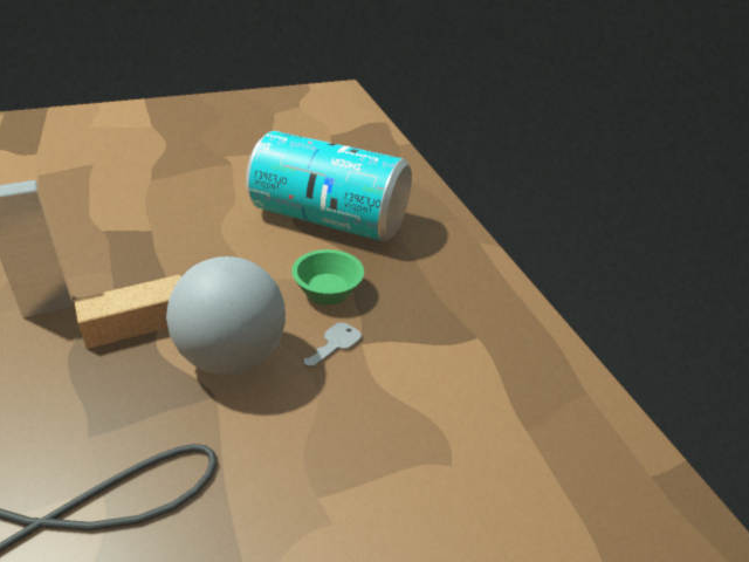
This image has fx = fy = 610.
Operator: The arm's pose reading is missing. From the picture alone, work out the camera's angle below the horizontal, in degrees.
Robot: 38
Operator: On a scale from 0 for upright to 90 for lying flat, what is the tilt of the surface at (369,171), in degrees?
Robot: 63
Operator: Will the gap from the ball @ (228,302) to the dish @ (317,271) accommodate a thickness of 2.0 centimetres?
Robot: yes
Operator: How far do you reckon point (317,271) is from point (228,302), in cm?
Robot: 12.7
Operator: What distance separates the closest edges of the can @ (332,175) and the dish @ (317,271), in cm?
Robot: 3.1
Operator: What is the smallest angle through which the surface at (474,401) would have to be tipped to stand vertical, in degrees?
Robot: 90
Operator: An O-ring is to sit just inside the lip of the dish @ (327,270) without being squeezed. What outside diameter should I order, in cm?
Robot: 4.4
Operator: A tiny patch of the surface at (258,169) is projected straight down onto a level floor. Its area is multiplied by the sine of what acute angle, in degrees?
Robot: 30
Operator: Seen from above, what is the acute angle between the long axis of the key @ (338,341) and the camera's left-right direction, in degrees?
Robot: 52
